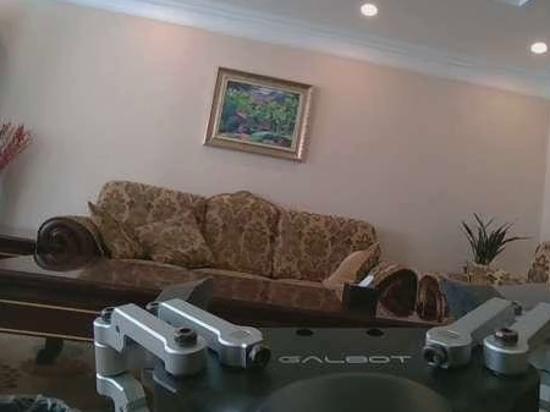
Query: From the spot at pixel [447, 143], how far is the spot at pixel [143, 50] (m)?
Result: Looks like 2.64 meters.
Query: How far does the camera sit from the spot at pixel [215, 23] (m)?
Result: The depth is 3.85 meters.
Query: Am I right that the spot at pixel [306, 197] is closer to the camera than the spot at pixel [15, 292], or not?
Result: no
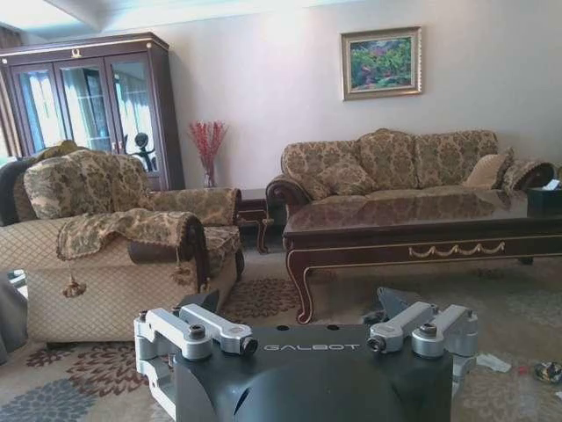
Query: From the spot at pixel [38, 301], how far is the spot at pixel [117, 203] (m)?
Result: Looks like 0.62 meters.
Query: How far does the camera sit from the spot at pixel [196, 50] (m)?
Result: The depth is 3.58 meters.
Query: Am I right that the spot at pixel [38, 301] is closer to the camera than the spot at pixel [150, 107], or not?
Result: yes
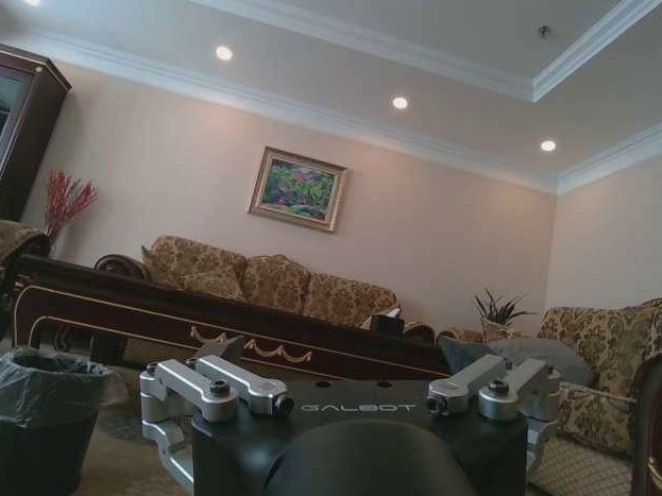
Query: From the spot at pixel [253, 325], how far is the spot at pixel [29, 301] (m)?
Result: Looks like 0.78 meters.
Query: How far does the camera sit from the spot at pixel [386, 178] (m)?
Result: The depth is 4.00 meters.
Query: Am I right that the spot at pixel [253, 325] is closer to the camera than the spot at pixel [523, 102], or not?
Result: yes
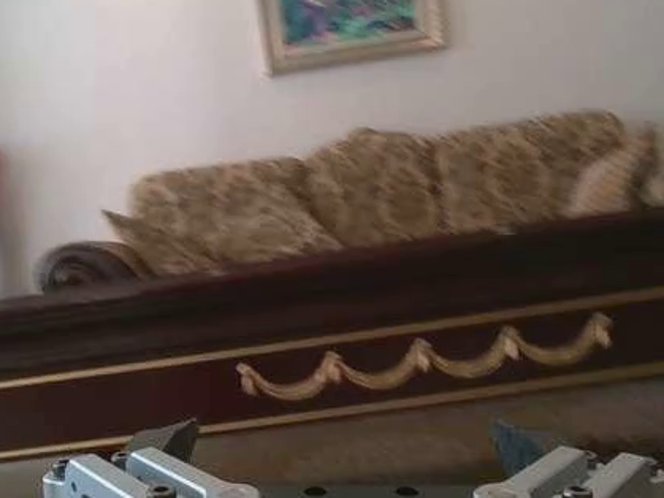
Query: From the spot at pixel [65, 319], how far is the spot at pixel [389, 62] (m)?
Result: Looks like 2.38 meters.
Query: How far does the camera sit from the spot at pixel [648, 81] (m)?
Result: The depth is 2.82 meters.
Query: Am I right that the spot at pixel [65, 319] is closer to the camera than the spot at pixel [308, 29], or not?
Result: yes
